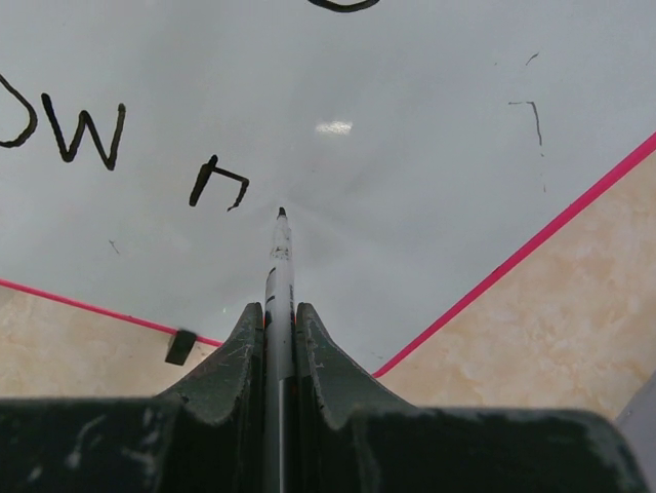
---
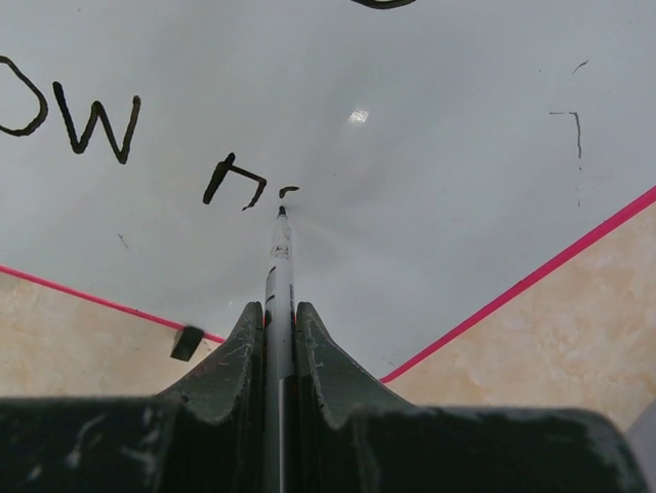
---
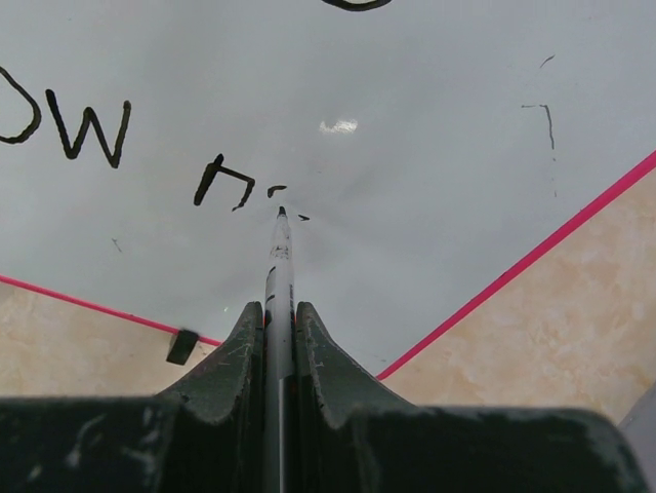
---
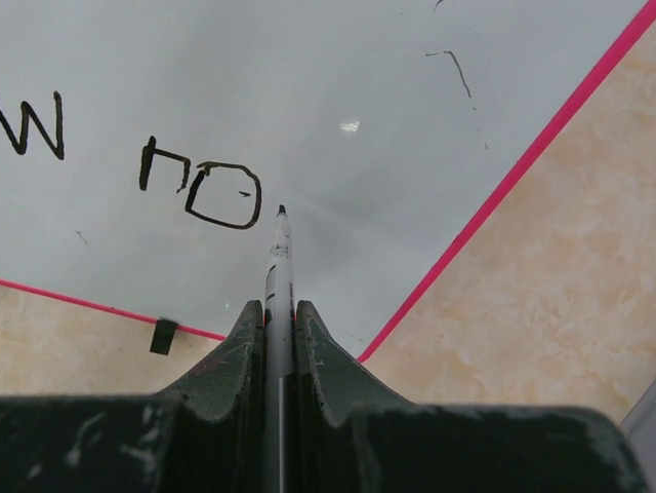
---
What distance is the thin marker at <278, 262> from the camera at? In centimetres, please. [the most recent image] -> 16.1
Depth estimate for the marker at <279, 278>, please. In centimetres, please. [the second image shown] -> 14.5
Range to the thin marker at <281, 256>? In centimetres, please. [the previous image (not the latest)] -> 16.4
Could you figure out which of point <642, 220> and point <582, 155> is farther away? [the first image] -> point <642, 220>
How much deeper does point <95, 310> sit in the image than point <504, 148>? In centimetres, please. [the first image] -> 9.7
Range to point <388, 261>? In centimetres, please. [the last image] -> 22.9
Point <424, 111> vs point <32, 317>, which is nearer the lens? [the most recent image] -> point <424, 111>
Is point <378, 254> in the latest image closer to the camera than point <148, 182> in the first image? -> nope
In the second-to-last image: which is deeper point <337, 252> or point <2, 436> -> point <337, 252>
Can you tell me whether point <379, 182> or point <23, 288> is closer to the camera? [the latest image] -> point <379, 182>
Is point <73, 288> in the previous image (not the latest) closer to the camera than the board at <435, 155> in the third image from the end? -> nope
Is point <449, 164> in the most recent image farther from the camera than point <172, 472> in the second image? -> yep
